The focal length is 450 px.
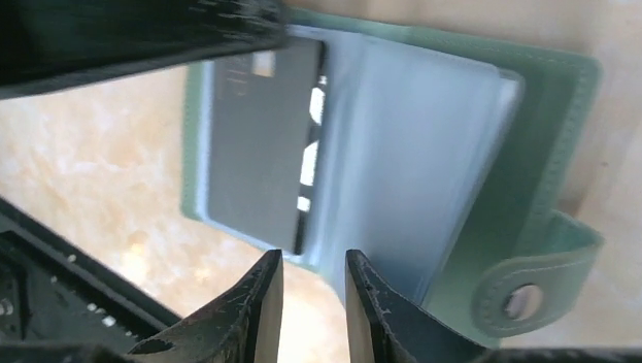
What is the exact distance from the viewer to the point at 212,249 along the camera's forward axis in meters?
0.227

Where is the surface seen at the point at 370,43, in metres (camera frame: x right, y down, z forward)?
(0.017, -0.046, 0.151)

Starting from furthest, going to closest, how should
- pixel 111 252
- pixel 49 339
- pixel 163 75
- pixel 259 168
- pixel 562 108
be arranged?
pixel 49 339 → pixel 111 252 → pixel 163 75 → pixel 259 168 → pixel 562 108

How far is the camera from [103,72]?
0.114m

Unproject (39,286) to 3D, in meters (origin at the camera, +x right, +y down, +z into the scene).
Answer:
(-0.213, 0.079, 0.334)

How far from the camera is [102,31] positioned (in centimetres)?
11.4

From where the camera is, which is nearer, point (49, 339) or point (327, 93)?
point (327, 93)

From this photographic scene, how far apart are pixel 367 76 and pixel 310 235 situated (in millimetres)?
67

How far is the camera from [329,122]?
0.166 meters

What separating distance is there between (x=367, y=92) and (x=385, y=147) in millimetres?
21

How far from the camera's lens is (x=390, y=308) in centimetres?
9.2

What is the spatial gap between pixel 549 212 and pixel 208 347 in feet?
0.362

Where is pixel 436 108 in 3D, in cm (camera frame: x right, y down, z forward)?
(3.3, -2.0, 12.6)

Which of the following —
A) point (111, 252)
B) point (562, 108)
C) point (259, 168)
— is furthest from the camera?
point (111, 252)

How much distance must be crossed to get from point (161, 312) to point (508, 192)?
21.4 cm

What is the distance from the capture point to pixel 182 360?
0.063 meters

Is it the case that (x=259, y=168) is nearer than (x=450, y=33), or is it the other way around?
(x=450, y=33)

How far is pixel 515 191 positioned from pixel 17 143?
1.055ft

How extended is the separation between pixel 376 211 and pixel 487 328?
0.058 m

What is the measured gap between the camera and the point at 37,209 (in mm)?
314

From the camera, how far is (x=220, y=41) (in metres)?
0.124

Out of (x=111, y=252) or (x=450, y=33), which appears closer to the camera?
(x=450, y=33)

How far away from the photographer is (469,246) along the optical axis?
5.60 inches
